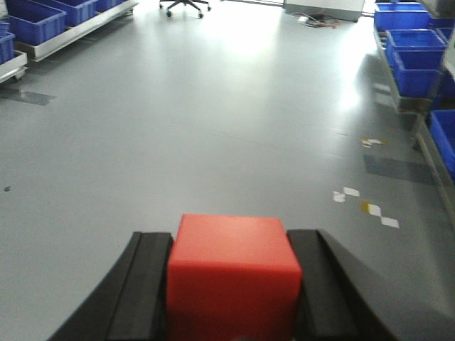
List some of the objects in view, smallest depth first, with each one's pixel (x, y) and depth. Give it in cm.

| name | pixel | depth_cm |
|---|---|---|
| metal rack | [445, 185] | 154.1 |
| blue plastic crate | [442, 130] | 164.1 |
| blue plastic crate | [447, 87] | 192.1 |
| blue plastic crate | [415, 72] | 200.5 |
| blue plastic crate | [4, 26] | 203.7 |
| blue plastic crate | [6, 41] | 206.9 |
| metal rack | [402, 104] | 208.5 |
| metal rack | [15, 67] | 220.3 |
| blue plastic crate | [33, 23] | 228.6 |
| metal rack | [39, 52] | 240.2 |
| blue plastic crate | [411, 39] | 268.2 |

